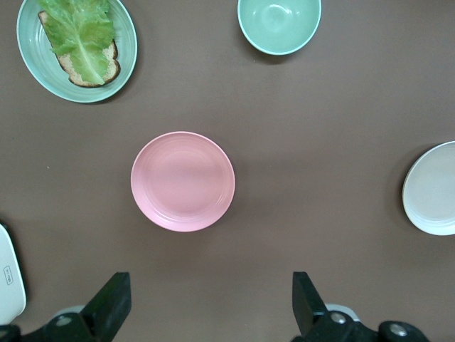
Question: how far to strafe and how far to raise or lower to aim at the plate at pixel (182, 174)
Answer: 8.4 cm to the left and 2.8 cm up, roughly.

Question: how far forward along the gripper's axis is the plate at pixel (182, 174) relative to the finger tips
Answer: That'd be 38.6 cm.

